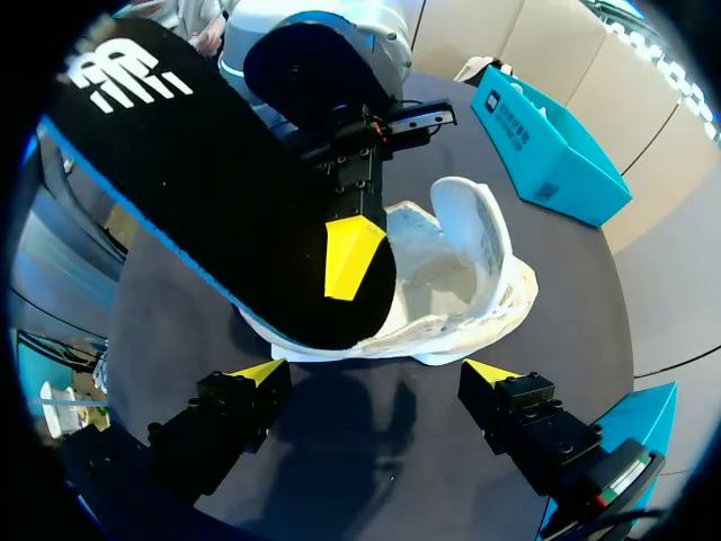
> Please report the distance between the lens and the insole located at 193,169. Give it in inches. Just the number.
1.9
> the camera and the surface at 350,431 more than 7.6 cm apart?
Yes
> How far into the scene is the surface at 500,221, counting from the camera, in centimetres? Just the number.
9.0
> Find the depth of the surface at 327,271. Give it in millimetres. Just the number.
107
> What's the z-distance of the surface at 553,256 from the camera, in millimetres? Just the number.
312
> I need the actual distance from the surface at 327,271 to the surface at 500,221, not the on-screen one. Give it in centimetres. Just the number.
8.0
